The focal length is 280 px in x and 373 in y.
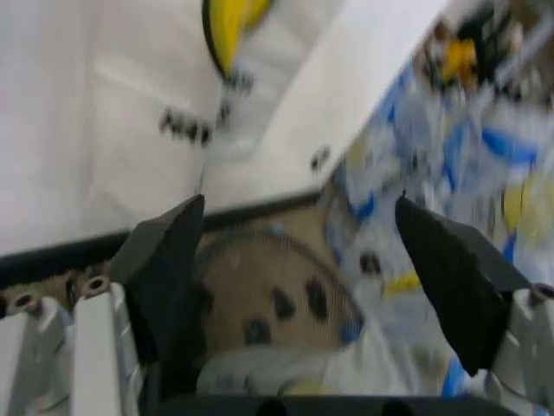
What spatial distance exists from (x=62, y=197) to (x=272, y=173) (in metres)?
0.40

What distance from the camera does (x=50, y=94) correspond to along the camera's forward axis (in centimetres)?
26.5

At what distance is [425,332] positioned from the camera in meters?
0.61

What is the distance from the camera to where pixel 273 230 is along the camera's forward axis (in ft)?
2.25

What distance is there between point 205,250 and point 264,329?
164 mm

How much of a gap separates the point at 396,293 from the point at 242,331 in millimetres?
368

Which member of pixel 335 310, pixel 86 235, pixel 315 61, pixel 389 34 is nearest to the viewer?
pixel 86 235

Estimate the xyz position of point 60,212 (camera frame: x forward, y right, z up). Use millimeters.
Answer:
(363, -280, 0)

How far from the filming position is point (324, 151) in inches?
28.28

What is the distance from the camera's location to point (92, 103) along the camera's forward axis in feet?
0.77

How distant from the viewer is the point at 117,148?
24.5cm

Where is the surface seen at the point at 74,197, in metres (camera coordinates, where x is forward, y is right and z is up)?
(0.360, -0.259, 0.015)

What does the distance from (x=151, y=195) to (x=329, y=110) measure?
44.5 cm

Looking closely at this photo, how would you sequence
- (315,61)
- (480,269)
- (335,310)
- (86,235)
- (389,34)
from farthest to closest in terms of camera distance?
(335,310)
(389,34)
(315,61)
(86,235)
(480,269)

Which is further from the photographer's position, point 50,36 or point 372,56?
point 372,56

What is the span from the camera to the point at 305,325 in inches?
23.90

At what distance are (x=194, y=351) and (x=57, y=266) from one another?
22.0 cm

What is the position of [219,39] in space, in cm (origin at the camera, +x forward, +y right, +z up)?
(21.3, -4.2, 9.9)

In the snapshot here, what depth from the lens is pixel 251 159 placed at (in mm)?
558

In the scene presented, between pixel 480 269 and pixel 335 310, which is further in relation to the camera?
pixel 335 310

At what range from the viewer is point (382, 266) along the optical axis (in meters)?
0.68

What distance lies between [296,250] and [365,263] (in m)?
0.18

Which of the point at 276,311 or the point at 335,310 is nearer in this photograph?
the point at 276,311
